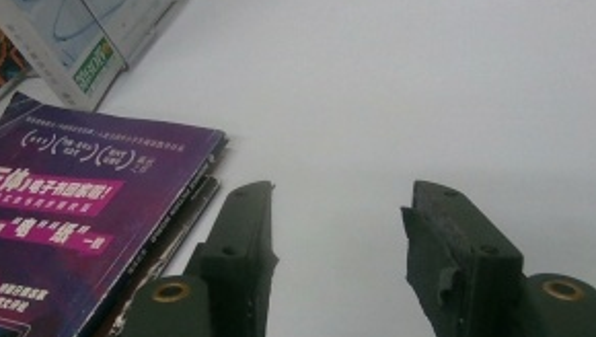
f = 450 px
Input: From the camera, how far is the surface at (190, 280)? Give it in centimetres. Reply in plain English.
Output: The distance from the camera to the surface at (190, 280) is 7.2 cm.
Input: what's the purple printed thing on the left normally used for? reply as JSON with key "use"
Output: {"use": "reading"}
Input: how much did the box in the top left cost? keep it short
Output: can't tell from the photo
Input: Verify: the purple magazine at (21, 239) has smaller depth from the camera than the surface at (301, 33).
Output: yes
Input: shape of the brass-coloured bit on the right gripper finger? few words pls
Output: round, like a ring
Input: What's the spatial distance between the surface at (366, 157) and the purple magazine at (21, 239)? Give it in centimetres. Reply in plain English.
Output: The real-world distance between the surface at (366, 157) and the purple magazine at (21, 239) is approximately 17.8 cm.
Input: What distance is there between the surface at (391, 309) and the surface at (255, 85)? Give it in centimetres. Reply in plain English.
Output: The distance from the surface at (391, 309) to the surface at (255, 85) is 16.4 cm.
